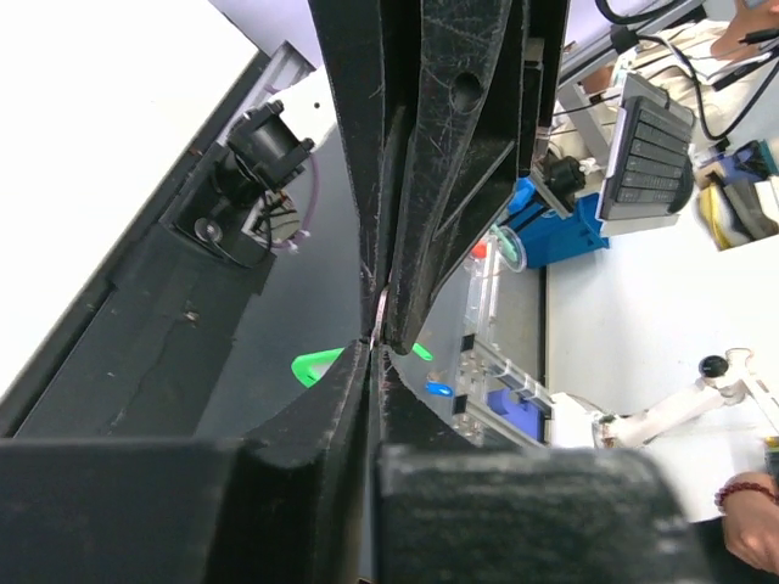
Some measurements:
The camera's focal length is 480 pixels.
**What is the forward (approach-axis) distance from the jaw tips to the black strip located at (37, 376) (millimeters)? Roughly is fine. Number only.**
118

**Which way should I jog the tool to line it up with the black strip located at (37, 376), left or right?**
left

